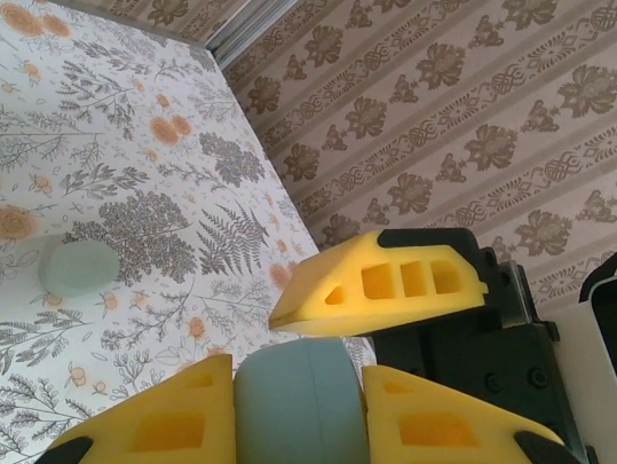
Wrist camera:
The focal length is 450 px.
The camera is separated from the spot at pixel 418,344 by 17.6 centimetres.
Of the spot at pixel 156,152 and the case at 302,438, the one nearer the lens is the case at 302,438.
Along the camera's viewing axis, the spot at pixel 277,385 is 7.6 centimetres out.
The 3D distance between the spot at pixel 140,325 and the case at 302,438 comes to 35.4 centimetres.
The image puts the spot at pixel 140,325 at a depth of 38.8 centimetres.
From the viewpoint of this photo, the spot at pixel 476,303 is 14.3 centimetres away.
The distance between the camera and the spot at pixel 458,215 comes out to 67.5 centimetres.
